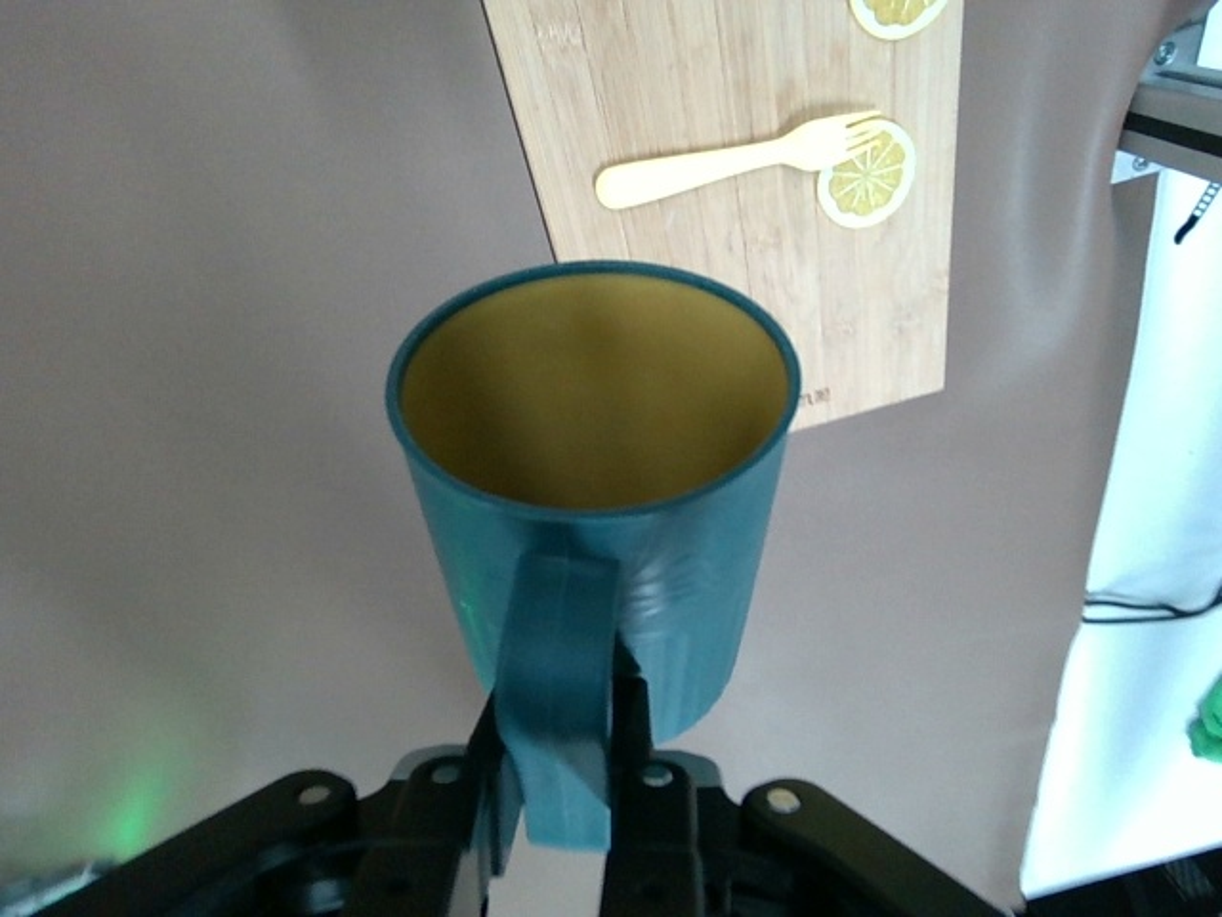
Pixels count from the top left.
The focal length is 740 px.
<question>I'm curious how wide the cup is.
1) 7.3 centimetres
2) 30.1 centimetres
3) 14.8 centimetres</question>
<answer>1)</answer>
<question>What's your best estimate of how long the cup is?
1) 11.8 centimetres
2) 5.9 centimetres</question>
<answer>1)</answer>
